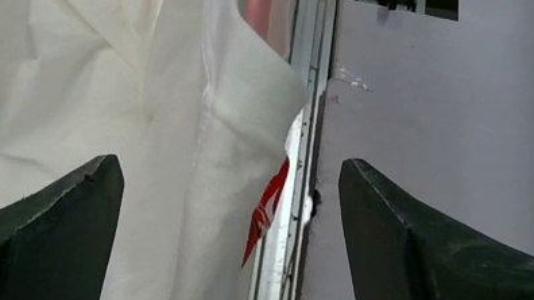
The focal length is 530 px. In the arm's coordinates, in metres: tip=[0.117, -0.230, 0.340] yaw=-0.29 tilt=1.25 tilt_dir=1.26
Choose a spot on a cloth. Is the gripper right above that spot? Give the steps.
Cloth: at (211, 187)
Where the gripper would land: (227, 185)
Gap right in the image ≈ -0.005 m
Gap up in the image ≈ 0.000 m
Image right, in the arm's axes = (cos(yaw), sin(yaw)) = (cos(-0.29), sin(-0.29)) = (0.958, -0.286)
Image up, in the arm's axes = (-sin(yaw), cos(yaw)) = (0.286, 0.958)
Move = gap right × image right + gap up × image up = -0.005 × (0.958, -0.286) + 0.000 × (0.286, 0.958) = (-0.005, 0.001) m
Goal = tip + move = (0.117, -0.230) + (-0.005, 0.001) = (0.112, -0.229) m
Distance to move = √((-0.005)² + 0.001²) = 0.005 m
Lined up (within 0.02 m)? 0.005 < 0.02, so yes
